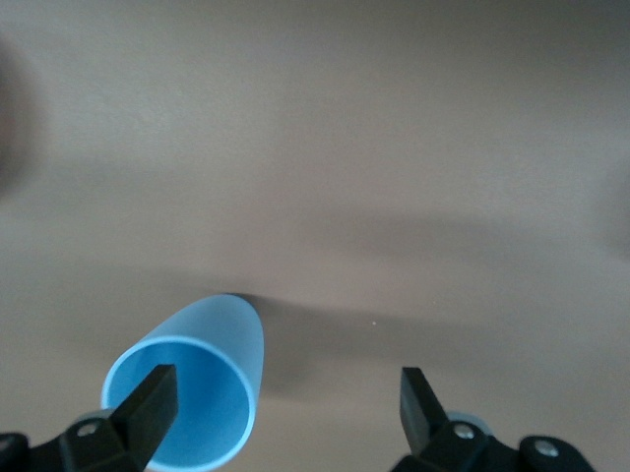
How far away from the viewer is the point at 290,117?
269 millimetres

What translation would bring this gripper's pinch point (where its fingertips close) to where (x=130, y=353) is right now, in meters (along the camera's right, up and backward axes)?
(-0.083, 0.001, -0.026)

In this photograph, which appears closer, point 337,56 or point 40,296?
point 337,56

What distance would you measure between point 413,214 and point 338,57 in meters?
0.124

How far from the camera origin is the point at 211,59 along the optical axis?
0.263 meters

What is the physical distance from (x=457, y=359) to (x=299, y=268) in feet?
0.477

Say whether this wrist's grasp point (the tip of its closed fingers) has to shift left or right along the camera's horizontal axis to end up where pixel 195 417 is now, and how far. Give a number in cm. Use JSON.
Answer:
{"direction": "left", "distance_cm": 6.7}

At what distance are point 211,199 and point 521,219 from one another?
23.0 cm

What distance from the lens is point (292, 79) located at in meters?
0.265

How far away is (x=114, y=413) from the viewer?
11.4cm

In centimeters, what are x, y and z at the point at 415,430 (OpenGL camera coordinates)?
(3.2, -6.3, -12.4)

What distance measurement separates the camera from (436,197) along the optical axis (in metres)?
0.279

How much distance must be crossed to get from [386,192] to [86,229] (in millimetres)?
226

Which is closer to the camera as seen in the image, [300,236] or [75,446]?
[75,446]

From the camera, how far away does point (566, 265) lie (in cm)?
28.8

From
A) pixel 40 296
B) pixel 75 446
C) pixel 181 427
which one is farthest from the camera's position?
pixel 40 296

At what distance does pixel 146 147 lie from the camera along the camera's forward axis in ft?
0.898

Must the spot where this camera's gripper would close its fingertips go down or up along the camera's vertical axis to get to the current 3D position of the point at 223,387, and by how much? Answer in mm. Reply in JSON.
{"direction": "down", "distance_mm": 47}

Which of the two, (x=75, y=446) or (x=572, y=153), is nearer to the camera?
(x=75, y=446)

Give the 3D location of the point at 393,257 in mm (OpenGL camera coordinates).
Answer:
(57, -15, -288)

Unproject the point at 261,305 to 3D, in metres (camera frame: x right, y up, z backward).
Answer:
(-0.043, -0.052, -0.295)

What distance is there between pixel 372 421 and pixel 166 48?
324mm

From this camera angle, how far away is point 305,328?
0.978ft

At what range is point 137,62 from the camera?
26.3 cm

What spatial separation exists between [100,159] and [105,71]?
6.2 centimetres

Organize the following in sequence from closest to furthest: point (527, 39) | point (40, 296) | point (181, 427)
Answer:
point (181, 427), point (527, 39), point (40, 296)

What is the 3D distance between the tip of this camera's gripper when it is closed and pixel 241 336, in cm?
7.1
